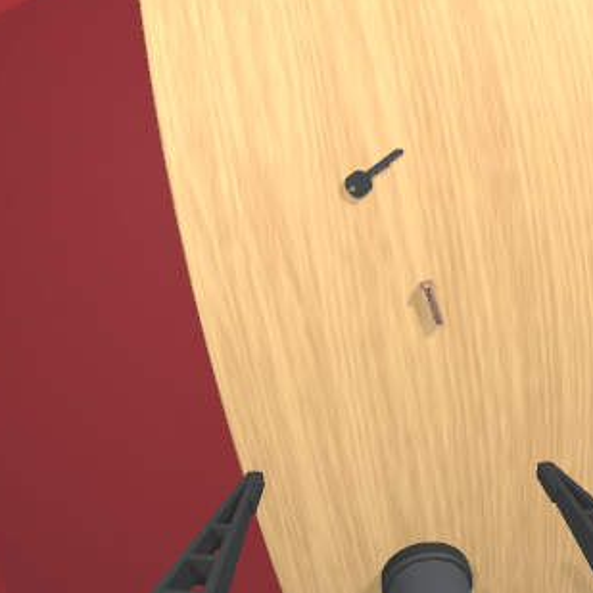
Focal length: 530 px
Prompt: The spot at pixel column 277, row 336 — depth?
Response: approx. 41.6 cm

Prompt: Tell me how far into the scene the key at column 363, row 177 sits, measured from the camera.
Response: approx. 38.5 cm

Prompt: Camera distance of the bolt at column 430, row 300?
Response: approx. 39.4 cm

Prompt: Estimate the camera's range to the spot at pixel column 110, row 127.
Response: approx. 101.3 cm

